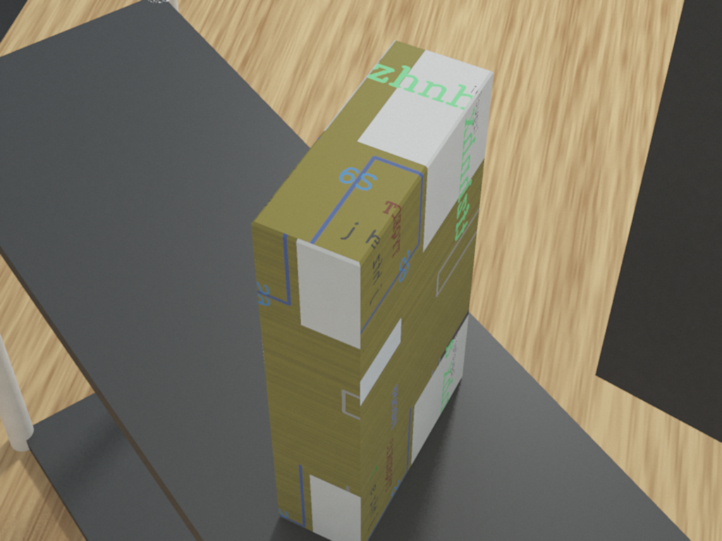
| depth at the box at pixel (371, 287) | 37.1 cm. |
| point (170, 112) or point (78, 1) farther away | Point (78, 1). |
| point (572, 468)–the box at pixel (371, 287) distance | 17.5 cm. |
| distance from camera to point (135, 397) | 53.0 cm. |
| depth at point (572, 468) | 50.7 cm. |
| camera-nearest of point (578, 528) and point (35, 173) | Point (578, 528). |
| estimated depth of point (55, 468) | 86.6 cm. |
